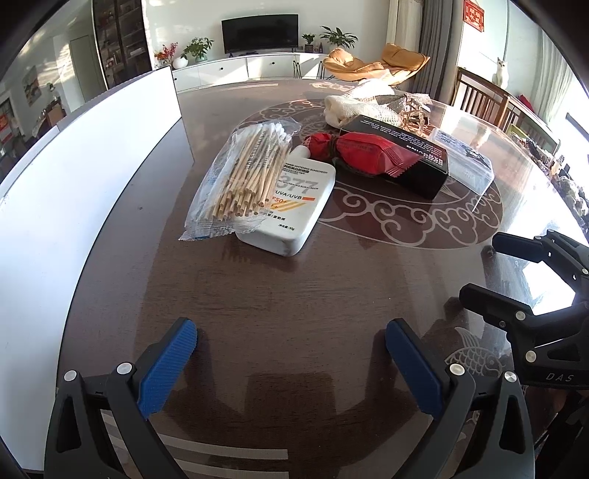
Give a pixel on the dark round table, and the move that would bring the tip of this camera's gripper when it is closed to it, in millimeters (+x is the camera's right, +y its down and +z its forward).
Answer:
(258, 313), offset (-16, -4, -14)

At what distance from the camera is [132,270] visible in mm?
133

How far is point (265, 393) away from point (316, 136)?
0.630 ft

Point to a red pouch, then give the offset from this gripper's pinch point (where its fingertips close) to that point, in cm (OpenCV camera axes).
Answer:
[372, 157], offset (5.8, -10.2, 0.8)

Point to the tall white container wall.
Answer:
(92, 177)

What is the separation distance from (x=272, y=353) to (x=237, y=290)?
0.040 meters

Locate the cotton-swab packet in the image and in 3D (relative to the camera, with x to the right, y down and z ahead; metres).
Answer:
(247, 173), at (-0.028, -0.055, 0.143)

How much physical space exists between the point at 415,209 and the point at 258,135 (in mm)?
143

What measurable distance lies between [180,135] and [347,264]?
10.81 inches

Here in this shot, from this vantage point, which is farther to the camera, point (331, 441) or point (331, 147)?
point (331, 147)

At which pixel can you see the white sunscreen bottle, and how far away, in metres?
(295, 210), 0.136 metres

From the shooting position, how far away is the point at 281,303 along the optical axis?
0.394 feet

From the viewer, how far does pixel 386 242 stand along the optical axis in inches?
5.58

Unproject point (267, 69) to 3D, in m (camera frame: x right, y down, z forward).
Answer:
(-0.239, -2.100, 1.919)

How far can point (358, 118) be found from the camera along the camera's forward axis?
0.603ft

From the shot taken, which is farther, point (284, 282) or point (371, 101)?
point (371, 101)

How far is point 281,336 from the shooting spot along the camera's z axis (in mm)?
110

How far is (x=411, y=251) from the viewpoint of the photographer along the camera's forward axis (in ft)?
0.451

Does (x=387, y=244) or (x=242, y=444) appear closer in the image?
(x=242, y=444)

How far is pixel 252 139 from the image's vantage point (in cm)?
16.8

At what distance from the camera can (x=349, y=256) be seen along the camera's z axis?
13.6 cm

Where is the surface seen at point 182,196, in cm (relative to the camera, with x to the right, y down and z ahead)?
(-9.1, -5.0, 17.4)
